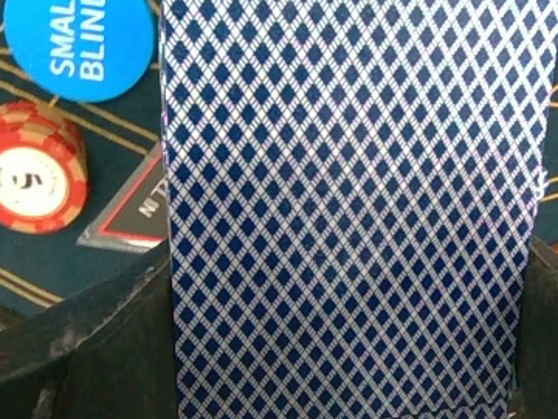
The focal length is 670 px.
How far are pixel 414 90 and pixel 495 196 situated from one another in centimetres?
2.4

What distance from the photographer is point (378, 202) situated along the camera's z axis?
0.109 metres

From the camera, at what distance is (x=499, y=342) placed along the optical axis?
0.396 feet

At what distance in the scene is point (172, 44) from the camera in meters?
0.099

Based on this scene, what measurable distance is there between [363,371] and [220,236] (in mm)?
35

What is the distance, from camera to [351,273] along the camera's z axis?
11.2cm

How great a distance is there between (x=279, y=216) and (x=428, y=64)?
3.4 cm

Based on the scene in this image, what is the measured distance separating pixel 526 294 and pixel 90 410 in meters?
0.074

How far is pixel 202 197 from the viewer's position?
0.108 metres

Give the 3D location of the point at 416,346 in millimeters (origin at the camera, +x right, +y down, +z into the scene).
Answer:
(24, 24, 118)

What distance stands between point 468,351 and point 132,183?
166 millimetres

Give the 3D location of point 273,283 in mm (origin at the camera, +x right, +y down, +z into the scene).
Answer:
(0, 12, 113)

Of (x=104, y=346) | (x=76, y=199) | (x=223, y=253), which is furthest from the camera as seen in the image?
(x=76, y=199)

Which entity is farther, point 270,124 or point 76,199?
point 76,199

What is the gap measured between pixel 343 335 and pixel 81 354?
0.153 ft

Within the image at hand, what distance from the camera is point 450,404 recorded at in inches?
4.87

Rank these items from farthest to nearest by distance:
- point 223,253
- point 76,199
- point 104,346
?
point 76,199 > point 223,253 > point 104,346

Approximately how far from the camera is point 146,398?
106 mm

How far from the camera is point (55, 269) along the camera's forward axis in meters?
0.282

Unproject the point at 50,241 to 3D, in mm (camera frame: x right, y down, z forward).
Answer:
(-88, 12, 277)

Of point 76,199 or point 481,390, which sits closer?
point 481,390

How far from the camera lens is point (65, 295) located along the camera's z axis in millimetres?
287
